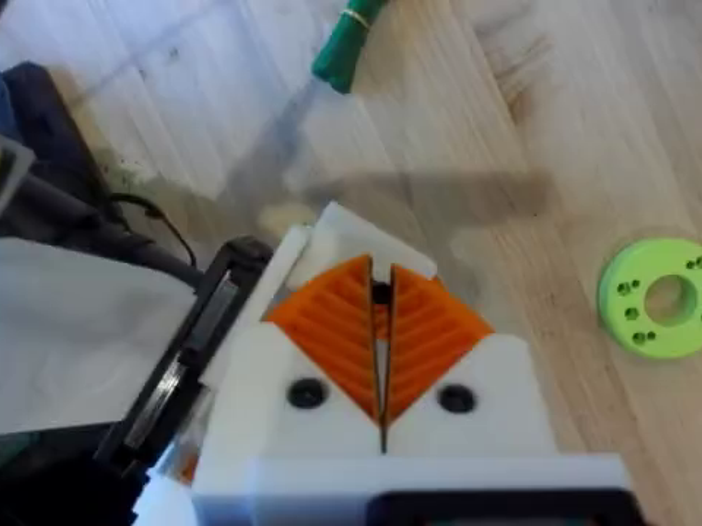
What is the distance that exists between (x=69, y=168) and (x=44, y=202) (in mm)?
202

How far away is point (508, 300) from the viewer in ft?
1.299

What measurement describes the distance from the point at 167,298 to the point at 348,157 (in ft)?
0.725

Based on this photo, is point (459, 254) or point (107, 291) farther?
point (459, 254)

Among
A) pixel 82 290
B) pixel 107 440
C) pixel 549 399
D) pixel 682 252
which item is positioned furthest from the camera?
pixel 549 399

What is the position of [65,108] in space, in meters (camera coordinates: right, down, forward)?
(-0.205, -0.111, 0.391)

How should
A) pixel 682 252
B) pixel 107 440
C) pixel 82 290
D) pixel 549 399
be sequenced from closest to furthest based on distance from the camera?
pixel 82 290, pixel 107 440, pixel 682 252, pixel 549 399

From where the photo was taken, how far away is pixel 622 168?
0.378 meters

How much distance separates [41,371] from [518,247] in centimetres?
31.6

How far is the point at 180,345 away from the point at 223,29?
0.265m

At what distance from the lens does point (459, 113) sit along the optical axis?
0.379 m

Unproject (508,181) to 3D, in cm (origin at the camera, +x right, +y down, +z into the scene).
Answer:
(11.4, -5.9, 38.4)

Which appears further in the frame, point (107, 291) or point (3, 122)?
point (3, 122)

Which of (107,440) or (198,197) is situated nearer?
(107,440)

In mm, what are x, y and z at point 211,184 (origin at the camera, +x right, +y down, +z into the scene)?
(-102, -58, 396)

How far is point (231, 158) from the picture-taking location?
15.46 inches

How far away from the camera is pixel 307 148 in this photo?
389 mm

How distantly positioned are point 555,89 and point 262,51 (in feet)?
0.688

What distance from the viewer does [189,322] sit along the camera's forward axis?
20.3 cm

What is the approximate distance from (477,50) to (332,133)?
0.118 m

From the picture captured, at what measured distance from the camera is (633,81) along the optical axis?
36.9 cm

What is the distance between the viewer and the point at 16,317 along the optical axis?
0.489ft

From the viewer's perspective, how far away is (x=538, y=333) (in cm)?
39.8
